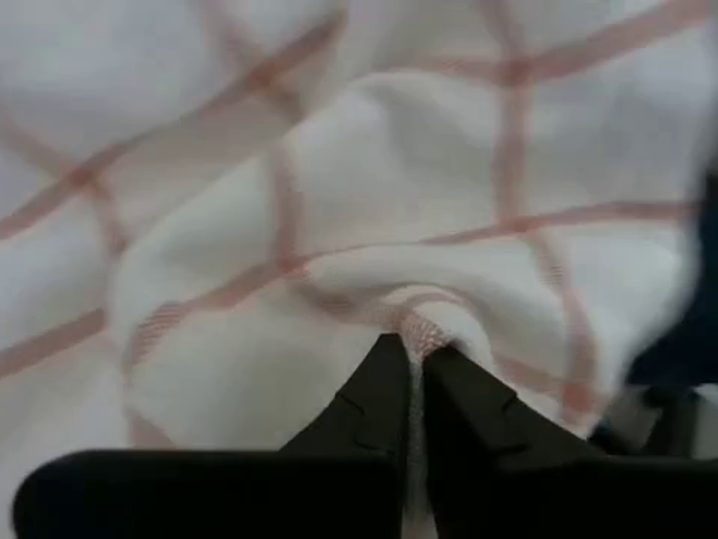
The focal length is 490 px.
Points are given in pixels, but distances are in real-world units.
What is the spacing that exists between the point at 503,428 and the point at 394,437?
1.5 centimetres

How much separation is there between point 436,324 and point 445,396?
0.03m

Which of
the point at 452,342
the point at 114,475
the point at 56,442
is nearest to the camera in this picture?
the point at 114,475

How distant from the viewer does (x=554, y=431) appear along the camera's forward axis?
0.205 feet

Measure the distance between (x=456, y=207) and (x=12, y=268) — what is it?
6.13 inches

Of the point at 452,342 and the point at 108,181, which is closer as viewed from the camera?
the point at 452,342

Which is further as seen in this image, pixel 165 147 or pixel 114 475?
pixel 165 147

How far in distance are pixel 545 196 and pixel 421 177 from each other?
4.5 cm

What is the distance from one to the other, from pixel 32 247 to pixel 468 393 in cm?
16.6

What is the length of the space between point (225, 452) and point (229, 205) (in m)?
0.12

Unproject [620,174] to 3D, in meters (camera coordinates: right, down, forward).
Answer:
(0.093, -0.034, 0.174)

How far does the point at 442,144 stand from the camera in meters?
0.17

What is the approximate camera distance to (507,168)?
17.0 centimetres

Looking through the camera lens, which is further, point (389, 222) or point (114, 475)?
point (389, 222)

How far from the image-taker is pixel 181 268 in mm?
150

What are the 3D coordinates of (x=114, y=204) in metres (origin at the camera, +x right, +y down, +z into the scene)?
(-0.092, -0.024, 0.180)

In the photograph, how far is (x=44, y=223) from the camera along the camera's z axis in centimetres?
17.4

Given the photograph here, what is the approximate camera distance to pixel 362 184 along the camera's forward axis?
0.531 feet

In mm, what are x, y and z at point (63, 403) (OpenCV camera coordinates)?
(-95, 43, 152)

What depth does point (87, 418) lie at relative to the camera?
147 millimetres

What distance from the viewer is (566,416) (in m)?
0.15

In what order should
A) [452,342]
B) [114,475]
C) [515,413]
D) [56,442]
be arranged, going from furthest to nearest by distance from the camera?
[56,442], [452,342], [515,413], [114,475]

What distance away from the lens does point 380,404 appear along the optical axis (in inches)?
2.75
